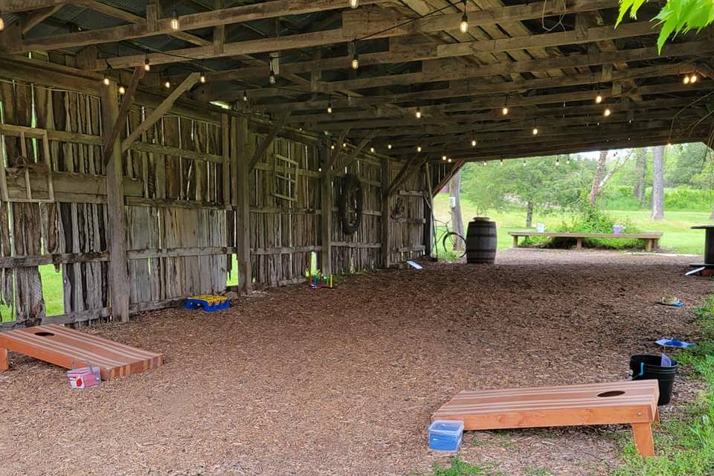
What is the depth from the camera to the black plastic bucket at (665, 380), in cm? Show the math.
Edges: (659, 354), (659, 406)
True span parallel to the image plane: about 31.0 cm
Apparent span = 406 - 354 = 52 px
Focal length: about 490 px
Depth = focal length * true span / apparent span = 490 * 31.0 / 52 = 292.1 cm
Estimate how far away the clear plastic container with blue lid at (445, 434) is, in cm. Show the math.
Edges: (427, 435), (462, 435)
True span parallel to the image plane: about 17.9 cm
Apparent span = 462 - 427 = 35 px
Depth = focal length * true span / apparent span = 490 * 17.9 / 35 = 250.6 cm
